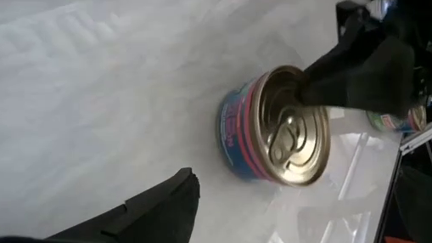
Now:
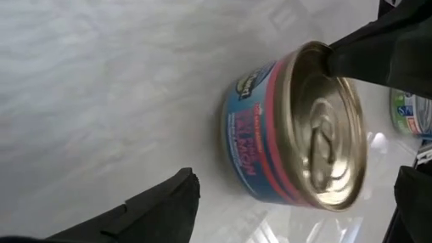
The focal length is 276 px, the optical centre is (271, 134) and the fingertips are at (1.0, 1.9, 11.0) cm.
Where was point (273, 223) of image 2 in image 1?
[284, 235]
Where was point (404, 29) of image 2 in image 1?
[352, 67]
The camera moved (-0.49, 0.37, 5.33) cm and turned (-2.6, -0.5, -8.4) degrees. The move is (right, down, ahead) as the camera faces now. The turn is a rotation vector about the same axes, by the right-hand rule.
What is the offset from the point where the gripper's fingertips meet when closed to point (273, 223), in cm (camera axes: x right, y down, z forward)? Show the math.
Match in image 1: (284, 235)
Lens distortion: small
Corrected for the turn = (284, 235) rotated by (2.6, 0.5, 8.4) degrees = (272, 222)
Disparity in x = 272 - 273 = -1 px, too small to triangulate
Depth ~ 18.6 cm
Right of the camera = (x - centre x) * depth / focal length = (273 - 271) * 18.6 / 276 = 0.1 cm
Down from the camera = (y - centre y) * depth / focal length = (223 - 134) * 18.6 / 276 = 6.0 cm
From the fingertips = (right, down, depth) - fingertips = (0.1, 6.0, 18.6) - (1.0, 1.9, 11.0) = (-0.9, 4.1, 7.6) cm
Is that point where the fingertips would close? no
